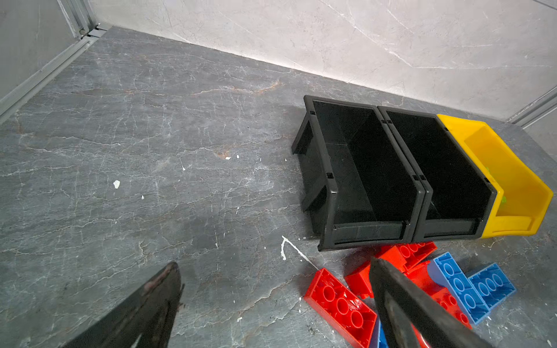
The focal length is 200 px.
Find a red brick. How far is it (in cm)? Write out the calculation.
Pixel: (340, 304)
Opposite edges: (329, 324), (355, 295)
Size in pixels = sqrt((355 - 329)^2 + (324 - 295)^2) = 39 px
Physical size ≈ 3.7 cm
Distance = focal length * physical size / size in pixels = 200 * 3.7 / 39 = 19.0 cm
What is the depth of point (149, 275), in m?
0.187
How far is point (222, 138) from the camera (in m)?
0.299
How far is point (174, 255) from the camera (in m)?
0.201
